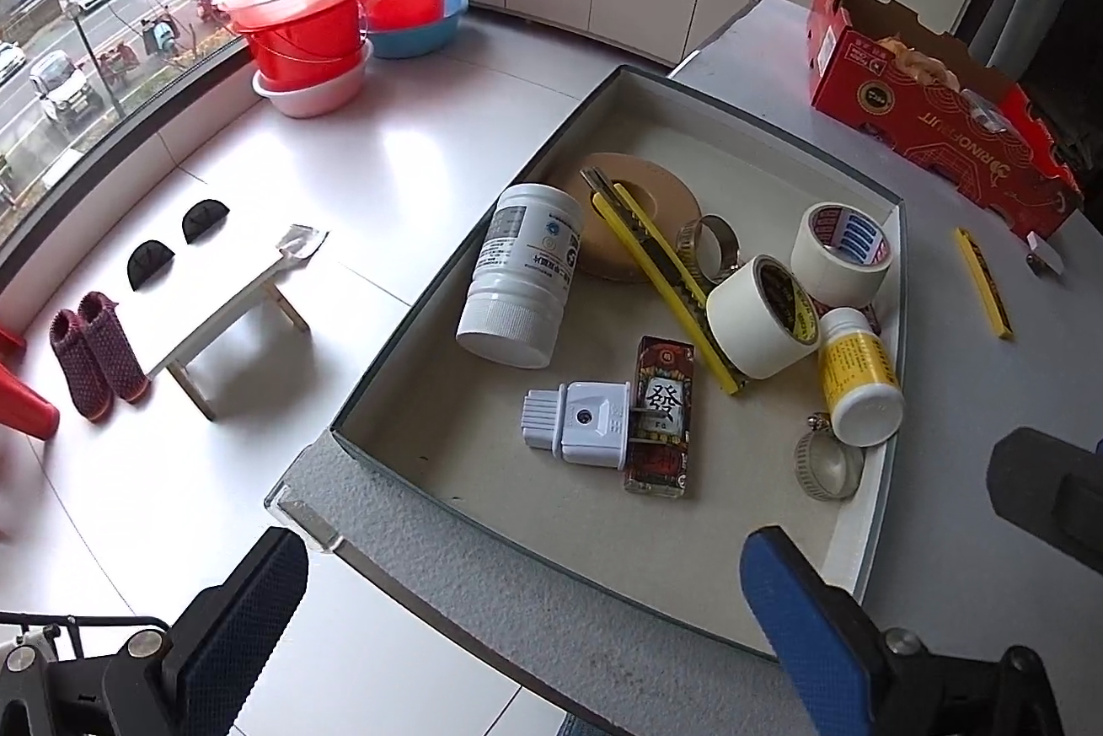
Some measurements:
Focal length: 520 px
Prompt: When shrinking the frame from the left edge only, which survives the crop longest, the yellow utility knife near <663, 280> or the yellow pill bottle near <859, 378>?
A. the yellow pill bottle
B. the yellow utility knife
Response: A

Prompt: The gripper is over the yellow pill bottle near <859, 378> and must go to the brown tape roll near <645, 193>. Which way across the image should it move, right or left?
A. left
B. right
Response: A

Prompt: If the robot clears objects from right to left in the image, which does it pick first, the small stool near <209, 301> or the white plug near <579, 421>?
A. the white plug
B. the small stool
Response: A

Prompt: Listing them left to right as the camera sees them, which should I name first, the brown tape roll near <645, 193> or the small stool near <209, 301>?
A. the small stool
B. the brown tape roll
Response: A

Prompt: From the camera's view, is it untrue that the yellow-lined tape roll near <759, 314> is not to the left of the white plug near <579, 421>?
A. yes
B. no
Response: B

